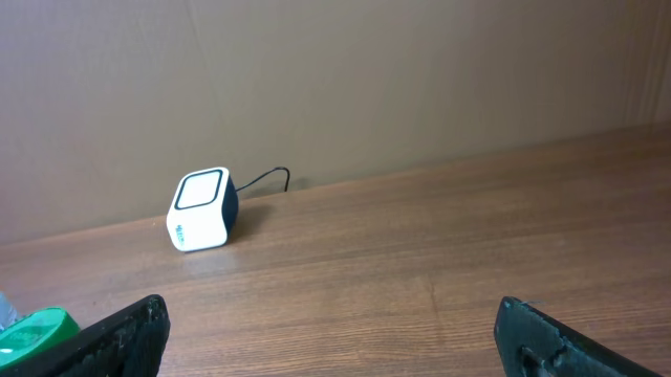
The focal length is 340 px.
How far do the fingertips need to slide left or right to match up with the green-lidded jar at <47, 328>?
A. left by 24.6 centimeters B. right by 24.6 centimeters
A
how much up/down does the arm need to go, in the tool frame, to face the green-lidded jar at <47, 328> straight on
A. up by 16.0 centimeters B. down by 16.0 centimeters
B
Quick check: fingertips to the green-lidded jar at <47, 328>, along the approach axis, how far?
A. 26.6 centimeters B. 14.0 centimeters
B
